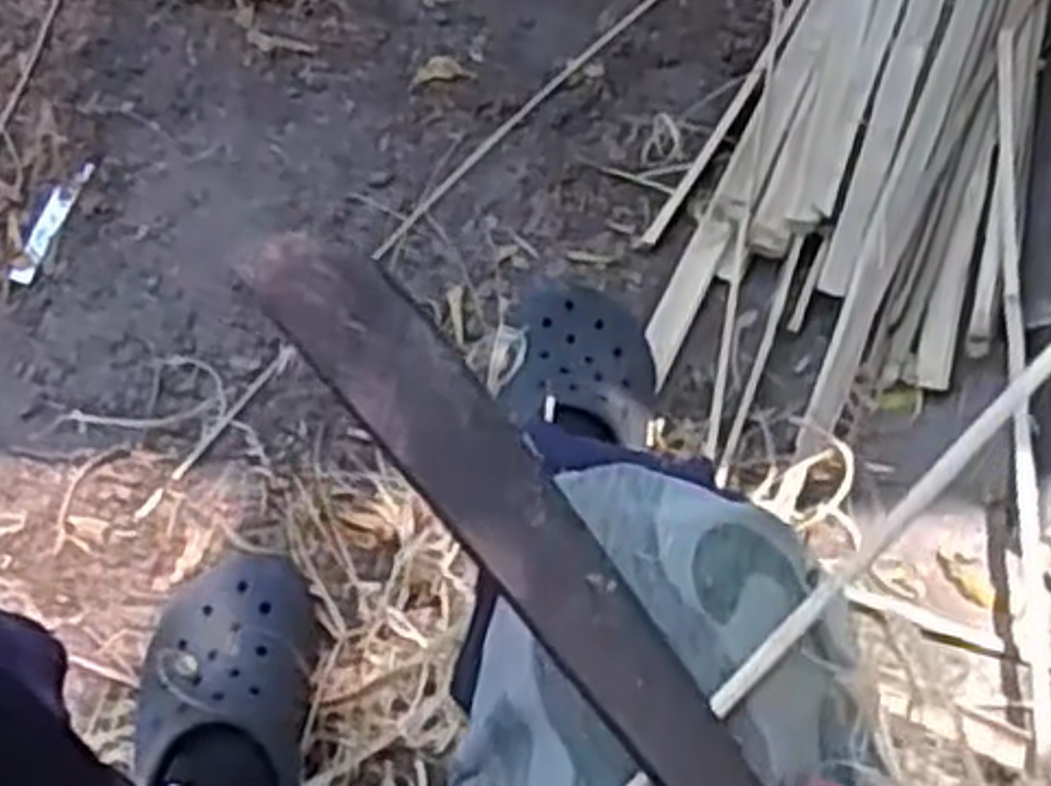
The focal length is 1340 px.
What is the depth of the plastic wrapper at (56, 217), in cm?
127.0
